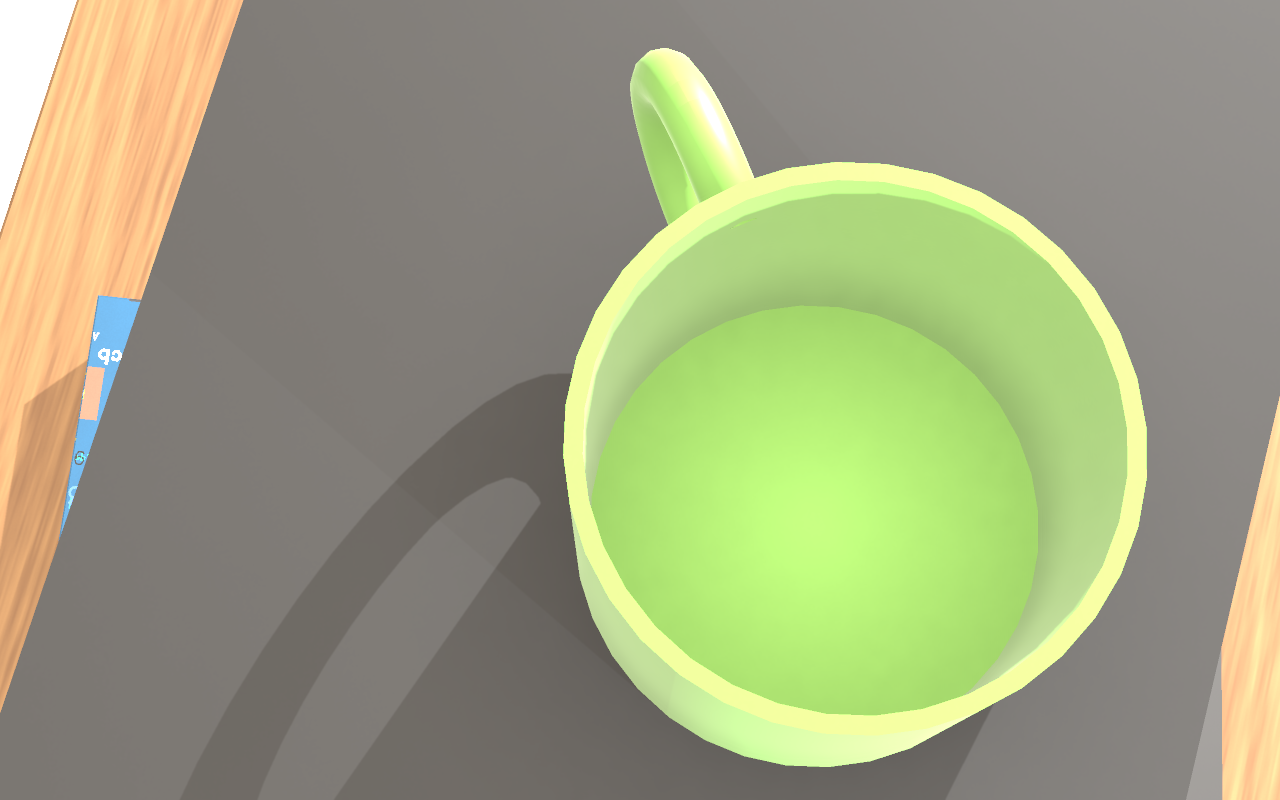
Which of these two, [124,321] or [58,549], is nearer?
[58,549]

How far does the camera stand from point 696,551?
17.21 inches

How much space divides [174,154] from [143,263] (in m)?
0.06

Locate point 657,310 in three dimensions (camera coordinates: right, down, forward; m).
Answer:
(0.003, -0.015, 0.400)

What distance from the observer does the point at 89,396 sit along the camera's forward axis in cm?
105.7

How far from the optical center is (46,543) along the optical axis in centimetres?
111.2

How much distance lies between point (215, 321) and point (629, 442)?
0.08m

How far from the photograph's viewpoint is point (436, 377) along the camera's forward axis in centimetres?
44.8

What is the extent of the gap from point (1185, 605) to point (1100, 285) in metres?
0.06

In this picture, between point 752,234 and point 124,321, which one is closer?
point 752,234

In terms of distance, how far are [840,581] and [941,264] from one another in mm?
68

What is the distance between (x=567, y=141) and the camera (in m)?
0.46

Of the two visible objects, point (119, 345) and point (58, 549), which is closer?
point (58, 549)

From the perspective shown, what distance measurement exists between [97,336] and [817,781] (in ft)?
2.29

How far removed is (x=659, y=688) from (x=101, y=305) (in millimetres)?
718

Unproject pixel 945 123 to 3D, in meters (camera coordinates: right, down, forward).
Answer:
(0.060, -0.054, 0.459)

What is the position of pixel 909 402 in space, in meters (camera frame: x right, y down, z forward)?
(0.051, 0.000, 0.443)

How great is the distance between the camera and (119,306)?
3.498 ft

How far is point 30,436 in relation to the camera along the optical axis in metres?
1.12

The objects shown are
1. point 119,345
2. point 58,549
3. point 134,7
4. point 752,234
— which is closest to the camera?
point 752,234

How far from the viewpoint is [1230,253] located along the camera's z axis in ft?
1.49

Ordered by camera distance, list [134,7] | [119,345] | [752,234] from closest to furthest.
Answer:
1. [752,234]
2. [119,345]
3. [134,7]

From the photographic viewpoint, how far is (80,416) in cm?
105.5
